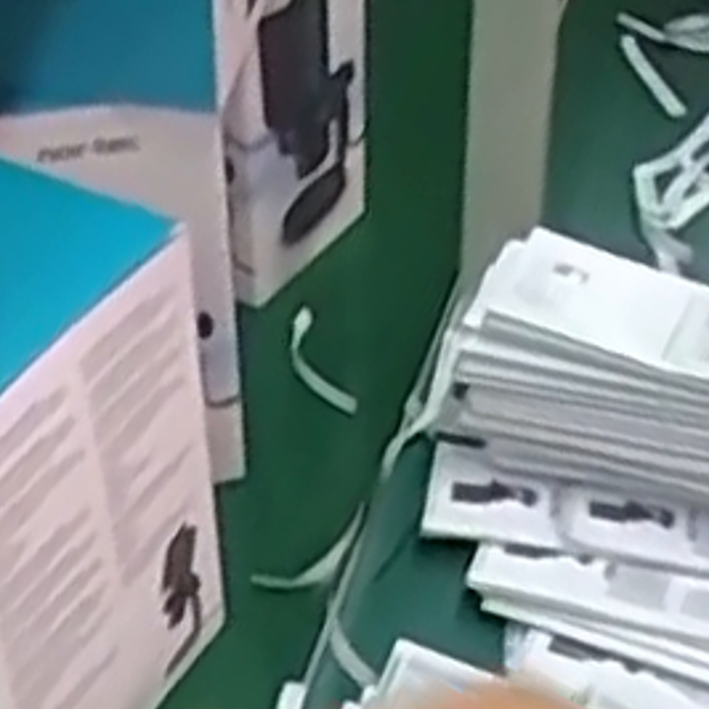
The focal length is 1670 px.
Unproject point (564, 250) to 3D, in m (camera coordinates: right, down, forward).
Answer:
(0.104, -0.051, 0.828)

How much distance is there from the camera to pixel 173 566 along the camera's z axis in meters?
0.71

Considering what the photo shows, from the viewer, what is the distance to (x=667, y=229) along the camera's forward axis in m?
1.01

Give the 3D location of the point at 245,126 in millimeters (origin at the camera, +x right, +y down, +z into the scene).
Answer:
(-57, -119, 874)

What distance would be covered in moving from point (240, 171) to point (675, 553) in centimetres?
30.6

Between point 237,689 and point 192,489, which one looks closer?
point 192,489

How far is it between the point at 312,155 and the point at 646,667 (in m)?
0.36

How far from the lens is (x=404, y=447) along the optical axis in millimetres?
851

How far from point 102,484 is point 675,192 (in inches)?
20.67

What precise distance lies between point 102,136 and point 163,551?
0.17 metres

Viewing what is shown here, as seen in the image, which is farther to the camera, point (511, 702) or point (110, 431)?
point (110, 431)

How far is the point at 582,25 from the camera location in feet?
3.89

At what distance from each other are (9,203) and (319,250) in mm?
354

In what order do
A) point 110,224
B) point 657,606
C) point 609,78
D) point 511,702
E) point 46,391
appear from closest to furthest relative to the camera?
point 511,702 → point 46,391 → point 110,224 → point 657,606 → point 609,78

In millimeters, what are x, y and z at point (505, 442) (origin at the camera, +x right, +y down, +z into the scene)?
(76, 44, 833)

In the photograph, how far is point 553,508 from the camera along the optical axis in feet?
2.70

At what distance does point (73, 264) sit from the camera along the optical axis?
0.68 meters

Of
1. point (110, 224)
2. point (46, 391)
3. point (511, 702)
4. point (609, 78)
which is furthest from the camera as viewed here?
point (609, 78)

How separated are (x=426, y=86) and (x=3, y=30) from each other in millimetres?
571

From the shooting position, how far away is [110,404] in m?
0.62

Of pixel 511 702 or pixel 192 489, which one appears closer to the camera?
pixel 511 702

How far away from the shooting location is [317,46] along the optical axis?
901 mm

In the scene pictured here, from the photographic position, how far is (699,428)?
0.79 meters
